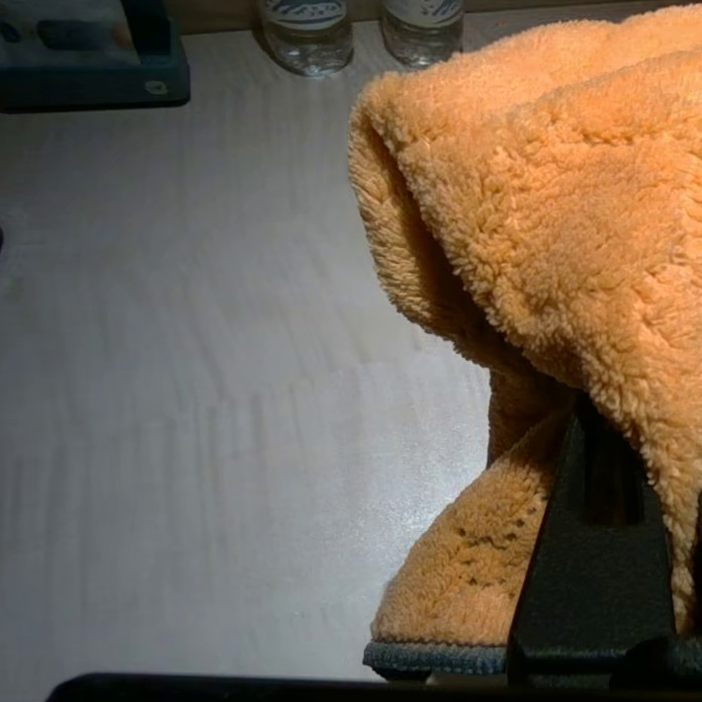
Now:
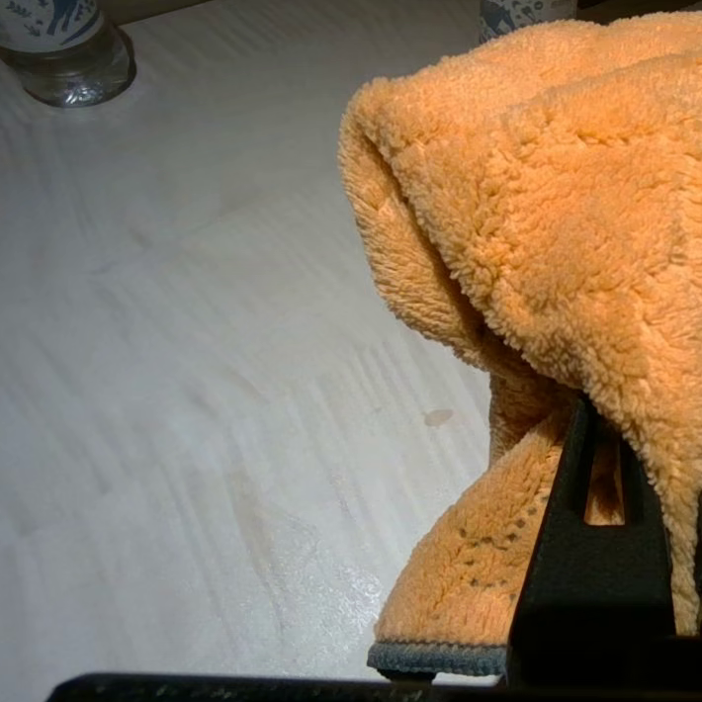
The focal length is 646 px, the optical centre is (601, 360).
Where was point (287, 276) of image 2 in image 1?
hidden
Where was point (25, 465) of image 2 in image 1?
[362, 315]
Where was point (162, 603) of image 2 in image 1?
[445, 438]
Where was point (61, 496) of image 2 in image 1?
[384, 344]
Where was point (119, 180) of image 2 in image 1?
hidden
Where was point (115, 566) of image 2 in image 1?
[415, 402]
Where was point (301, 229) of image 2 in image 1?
hidden
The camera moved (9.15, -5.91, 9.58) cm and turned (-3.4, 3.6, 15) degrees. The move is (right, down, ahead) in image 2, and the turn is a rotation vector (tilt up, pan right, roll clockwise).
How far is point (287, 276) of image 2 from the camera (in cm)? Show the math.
Match in image 1: hidden, so can't triangulate
Depth ≈ 37.4 cm
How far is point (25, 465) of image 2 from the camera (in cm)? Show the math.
Match in image 1: (362, 315)
Lens distortion: small
Corrected for the turn = (362, 315) rotated by (3.4, -3.6, -15) degrees = (306, 346)
Shift in x = 306 - 25 = 281 px
Pixels from centre = 306 - 601 = -295 px
Depth = (focal length × move right - pixels from centre × move ahead) / shift = (646 × 9.15 - (-295) × 9.58) / 281 = (5910.9 - (-2826.1)) / 281 = 8737 / 281 = 31.1 cm
